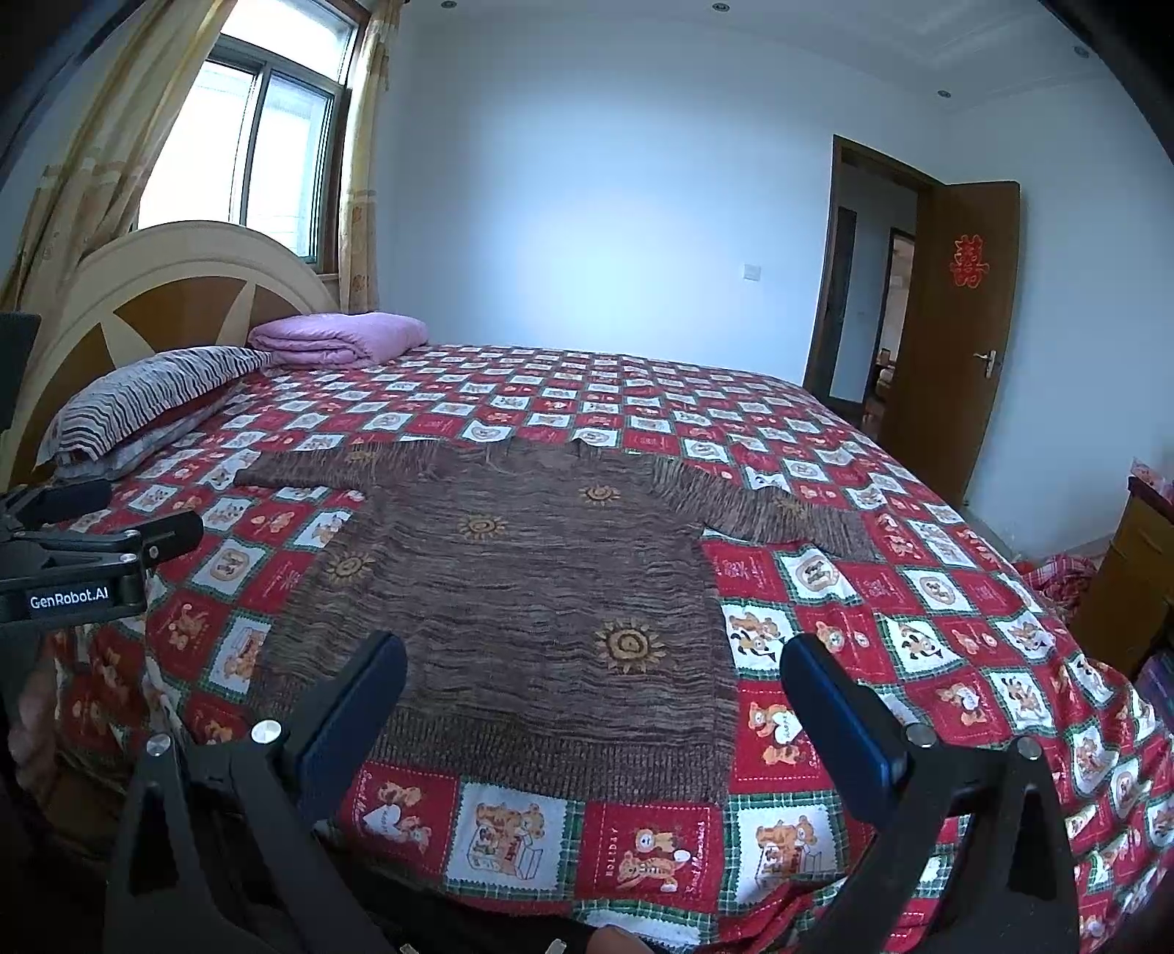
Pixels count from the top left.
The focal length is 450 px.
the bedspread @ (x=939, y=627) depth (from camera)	14.4 in
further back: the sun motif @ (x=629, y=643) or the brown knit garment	the brown knit garment
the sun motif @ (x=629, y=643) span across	2.1 in
